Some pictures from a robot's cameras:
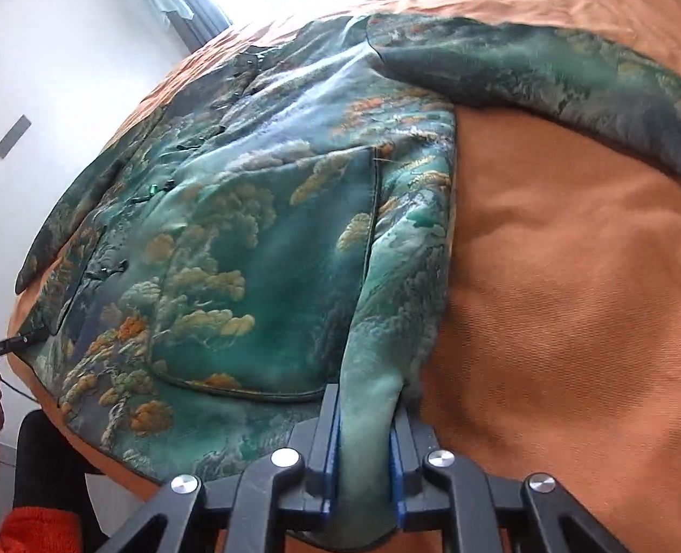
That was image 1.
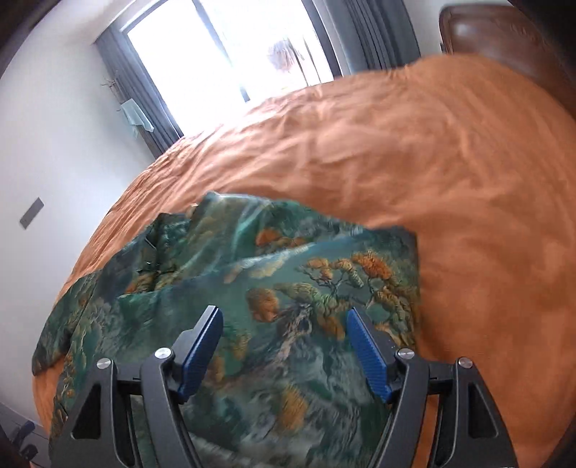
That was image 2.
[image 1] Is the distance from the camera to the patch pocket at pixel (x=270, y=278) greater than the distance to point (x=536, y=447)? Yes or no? yes
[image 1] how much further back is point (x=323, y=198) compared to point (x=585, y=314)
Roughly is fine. 7 centimeters
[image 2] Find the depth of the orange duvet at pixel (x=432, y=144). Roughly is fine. 29 centimeters
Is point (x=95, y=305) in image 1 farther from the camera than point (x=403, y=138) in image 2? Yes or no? no
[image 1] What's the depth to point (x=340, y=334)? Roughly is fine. 13 centimeters
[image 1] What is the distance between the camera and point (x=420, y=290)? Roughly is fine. 11 centimeters
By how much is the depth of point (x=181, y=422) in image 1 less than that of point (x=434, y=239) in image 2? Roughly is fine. 4 centimeters
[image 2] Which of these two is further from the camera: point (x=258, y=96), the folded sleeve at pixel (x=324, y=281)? point (x=258, y=96)
